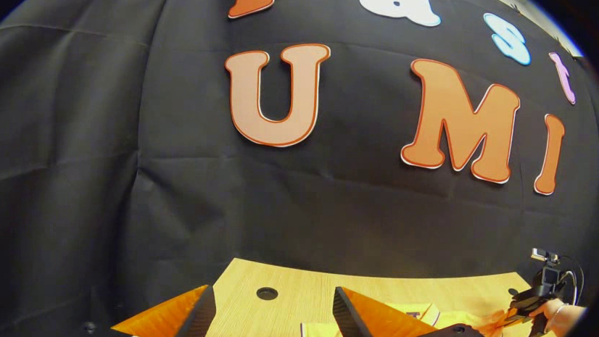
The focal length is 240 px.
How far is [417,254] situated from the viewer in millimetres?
594

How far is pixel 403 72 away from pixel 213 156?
22.36 inches

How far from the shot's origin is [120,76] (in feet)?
1.483

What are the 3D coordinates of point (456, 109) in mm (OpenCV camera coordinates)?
(402, -183, 477)

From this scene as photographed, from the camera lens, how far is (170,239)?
58.5 centimetres

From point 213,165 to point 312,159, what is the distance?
0.899ft

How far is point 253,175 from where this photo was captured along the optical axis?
632 millimetres

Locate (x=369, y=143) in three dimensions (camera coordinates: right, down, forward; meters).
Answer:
(0.173, -0.071, 0.553)

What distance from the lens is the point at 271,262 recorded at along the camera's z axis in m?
0.679

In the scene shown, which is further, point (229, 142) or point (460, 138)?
point (229, 142)

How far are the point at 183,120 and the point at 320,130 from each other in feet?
1.225

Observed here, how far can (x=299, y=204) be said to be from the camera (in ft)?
2.044

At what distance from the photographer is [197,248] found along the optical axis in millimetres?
622

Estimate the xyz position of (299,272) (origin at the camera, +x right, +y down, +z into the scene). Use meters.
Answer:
(0.006, 0.350, 0.630)

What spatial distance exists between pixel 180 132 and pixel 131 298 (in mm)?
632

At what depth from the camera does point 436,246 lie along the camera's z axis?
578 mm

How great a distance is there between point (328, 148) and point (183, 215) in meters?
0.464

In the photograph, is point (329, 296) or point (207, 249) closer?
point (329, 296)

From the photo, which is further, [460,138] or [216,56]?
[216,56]

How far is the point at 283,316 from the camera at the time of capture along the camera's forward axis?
431 mm

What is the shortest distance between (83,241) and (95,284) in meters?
0.156
